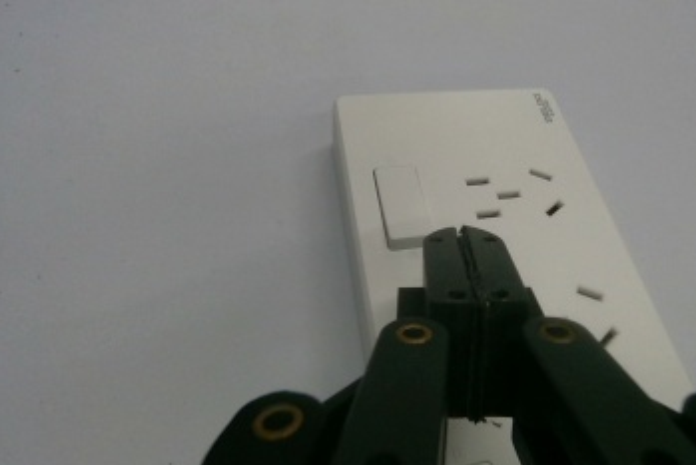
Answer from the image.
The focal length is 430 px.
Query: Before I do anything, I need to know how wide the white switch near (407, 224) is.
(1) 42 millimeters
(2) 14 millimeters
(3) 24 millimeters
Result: 2
